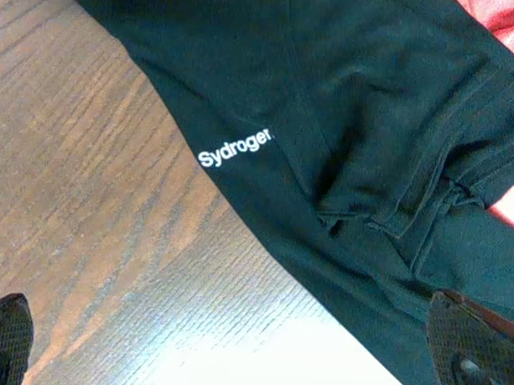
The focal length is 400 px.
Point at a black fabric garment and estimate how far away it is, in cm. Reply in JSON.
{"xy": [346, 94], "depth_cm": 29.6}
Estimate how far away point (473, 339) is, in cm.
7.5
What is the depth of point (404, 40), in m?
0.291
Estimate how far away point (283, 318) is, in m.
0.312
